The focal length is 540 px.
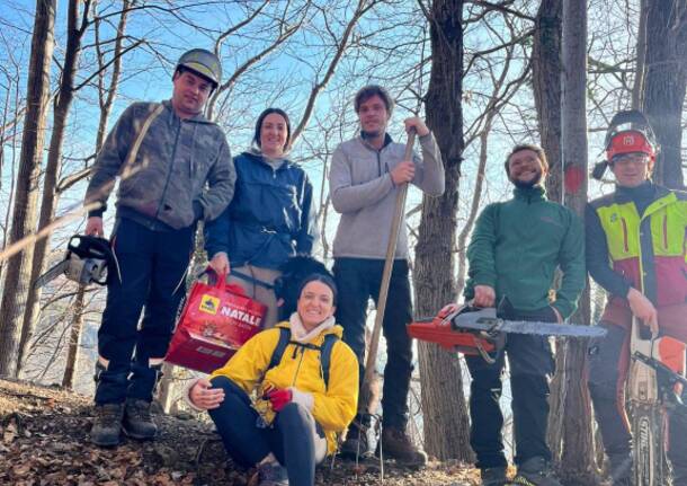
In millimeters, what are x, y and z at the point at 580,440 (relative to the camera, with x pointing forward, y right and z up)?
(4000, 1769, -1470)

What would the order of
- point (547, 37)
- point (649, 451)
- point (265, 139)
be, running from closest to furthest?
point (649, 451) < point (265, 139) < point (547, 37)

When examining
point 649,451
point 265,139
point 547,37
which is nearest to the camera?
point 649,451

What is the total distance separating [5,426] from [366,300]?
8.30 feet

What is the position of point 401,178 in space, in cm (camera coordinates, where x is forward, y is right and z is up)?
(360, 39, 43)

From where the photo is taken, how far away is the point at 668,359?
3.24 m

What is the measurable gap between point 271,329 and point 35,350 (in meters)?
13.7

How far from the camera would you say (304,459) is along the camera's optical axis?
2.68 m

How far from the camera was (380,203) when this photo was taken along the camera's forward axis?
151 inches

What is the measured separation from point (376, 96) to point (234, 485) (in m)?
2.68

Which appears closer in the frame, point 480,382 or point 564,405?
point 480,382

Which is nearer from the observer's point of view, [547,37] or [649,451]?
[649,451]

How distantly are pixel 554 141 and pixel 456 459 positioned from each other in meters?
3.43

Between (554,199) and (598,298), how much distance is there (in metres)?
7.33

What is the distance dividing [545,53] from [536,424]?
423cm

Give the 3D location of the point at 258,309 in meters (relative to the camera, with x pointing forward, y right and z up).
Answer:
(3.52, -0.56, -0.44)

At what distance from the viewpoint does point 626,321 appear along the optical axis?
3.50 m

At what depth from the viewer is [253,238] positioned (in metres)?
3.61

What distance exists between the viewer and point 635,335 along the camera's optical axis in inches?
133

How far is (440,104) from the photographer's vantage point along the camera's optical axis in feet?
17.9

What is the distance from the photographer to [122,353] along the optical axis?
11.0ft

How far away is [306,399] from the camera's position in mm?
2889

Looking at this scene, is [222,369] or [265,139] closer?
[222,369]
